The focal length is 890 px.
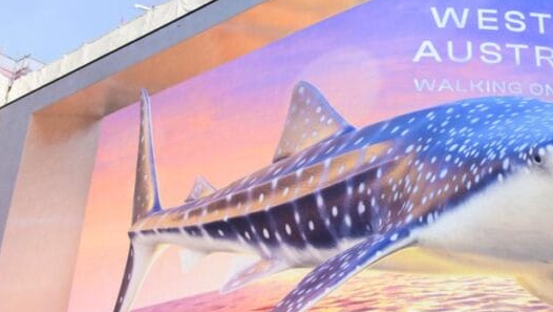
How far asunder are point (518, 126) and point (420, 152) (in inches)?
104

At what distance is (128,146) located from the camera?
1255 inches

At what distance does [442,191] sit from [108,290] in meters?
12.5

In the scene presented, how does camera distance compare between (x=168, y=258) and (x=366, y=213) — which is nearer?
(x=366, y=213)

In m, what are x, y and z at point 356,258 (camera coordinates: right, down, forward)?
(1.95, 2.52, 21.66)

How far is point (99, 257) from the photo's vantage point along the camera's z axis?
30.2 metres

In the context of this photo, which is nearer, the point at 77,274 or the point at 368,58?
the point at 368,58

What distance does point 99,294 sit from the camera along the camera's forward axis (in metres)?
29.5

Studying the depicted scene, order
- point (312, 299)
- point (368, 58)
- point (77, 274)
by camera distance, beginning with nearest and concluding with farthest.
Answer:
point (312, 299) < point (368, 58) < point (77, 274)

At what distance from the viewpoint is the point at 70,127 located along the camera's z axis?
35223mm

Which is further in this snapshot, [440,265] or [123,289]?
[123,289]

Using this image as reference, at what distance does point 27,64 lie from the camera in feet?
150

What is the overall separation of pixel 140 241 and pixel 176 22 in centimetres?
863

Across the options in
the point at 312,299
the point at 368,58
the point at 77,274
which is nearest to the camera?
the point at 312,299

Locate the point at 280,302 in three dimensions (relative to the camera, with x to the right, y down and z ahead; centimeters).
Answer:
(12, 379, 2309)

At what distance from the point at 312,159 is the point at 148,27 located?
13.1m

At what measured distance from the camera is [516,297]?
21.4 meters

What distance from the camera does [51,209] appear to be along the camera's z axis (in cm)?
3357

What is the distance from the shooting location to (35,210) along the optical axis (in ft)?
112

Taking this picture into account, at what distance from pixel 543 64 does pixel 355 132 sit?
567cm

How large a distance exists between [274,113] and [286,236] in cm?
443

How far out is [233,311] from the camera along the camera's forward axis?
24914 millimetres

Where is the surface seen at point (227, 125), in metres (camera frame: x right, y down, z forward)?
(-1.55, -0.97, 28.66)
